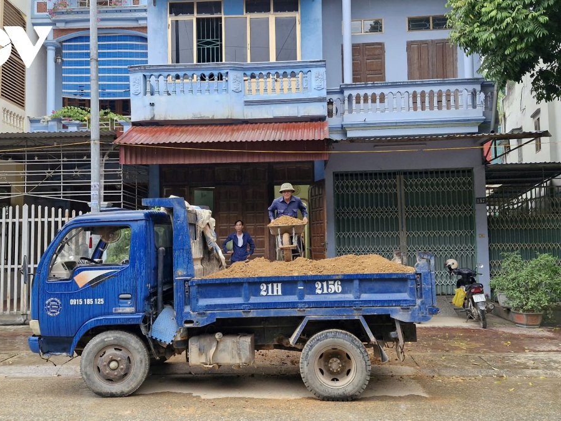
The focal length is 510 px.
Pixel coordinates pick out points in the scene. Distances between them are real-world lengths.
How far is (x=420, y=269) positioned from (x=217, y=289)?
211 centimetres

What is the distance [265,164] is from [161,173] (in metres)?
2.38

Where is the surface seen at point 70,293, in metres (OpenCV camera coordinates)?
(-2.26, 0.89, 5.41)

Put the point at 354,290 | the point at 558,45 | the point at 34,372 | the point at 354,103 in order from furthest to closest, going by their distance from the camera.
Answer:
the point at 354,103, the point at 558,45, the point at 34,372, the point at 354,290

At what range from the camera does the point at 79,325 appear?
5.42 metres

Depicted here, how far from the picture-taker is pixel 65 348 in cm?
554

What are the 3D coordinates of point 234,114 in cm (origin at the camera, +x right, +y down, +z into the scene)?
(-96, -200, 1052)

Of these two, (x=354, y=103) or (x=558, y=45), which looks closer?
(x=558, y=45)

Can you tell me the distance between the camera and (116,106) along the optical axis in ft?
47.6

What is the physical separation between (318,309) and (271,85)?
21.2 feet

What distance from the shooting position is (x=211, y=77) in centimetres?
1073

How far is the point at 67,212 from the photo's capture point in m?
9.48

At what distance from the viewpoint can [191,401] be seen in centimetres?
537

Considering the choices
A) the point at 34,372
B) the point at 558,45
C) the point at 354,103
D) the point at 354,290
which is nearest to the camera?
the point at 354,290

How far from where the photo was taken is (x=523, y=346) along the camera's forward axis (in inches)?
300

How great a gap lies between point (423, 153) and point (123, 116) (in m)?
7.64

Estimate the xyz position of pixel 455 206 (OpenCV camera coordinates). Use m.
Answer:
(3.81, -0.10, 11.06)

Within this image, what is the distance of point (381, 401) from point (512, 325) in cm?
492

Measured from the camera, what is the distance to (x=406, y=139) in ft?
31.7

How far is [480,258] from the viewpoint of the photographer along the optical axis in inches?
429

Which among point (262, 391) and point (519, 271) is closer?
point (262, 391)

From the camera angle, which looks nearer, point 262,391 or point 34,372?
point 262,391

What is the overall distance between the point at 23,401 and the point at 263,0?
931 centimetres
